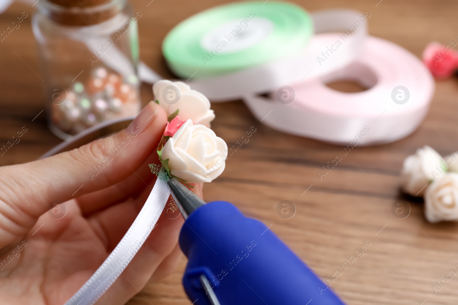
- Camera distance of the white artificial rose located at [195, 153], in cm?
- 23.8 cm
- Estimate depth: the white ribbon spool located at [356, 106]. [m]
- 0.362 m
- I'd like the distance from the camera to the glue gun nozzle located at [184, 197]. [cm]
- 24.0 cm
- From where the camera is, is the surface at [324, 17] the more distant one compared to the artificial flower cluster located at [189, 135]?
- yes
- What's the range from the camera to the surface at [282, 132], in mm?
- 367 mm
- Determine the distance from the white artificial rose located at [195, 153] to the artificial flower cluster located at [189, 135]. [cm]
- 0.7 cm
